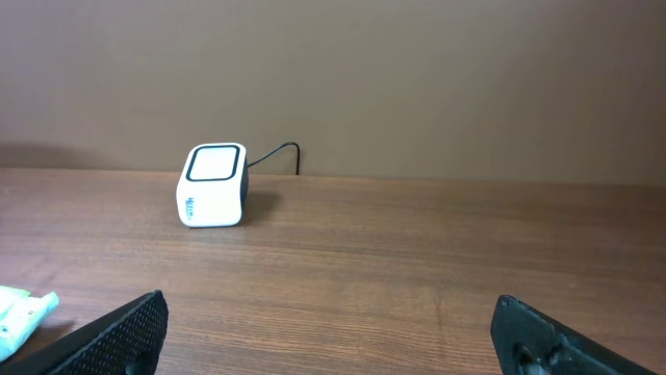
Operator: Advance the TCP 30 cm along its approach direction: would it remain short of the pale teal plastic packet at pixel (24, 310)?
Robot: No.
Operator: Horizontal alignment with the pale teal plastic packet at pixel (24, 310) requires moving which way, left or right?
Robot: Measured against the claw, the pale teal plastic packet at pixel (24, 310) lies left.
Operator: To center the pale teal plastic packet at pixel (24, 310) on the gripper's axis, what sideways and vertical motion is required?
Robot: Aligning the claw with the pale teal plastic packet at pixel (24, 310) in the end effector's frame takes 27.9 cm left and 15.8 cm down.
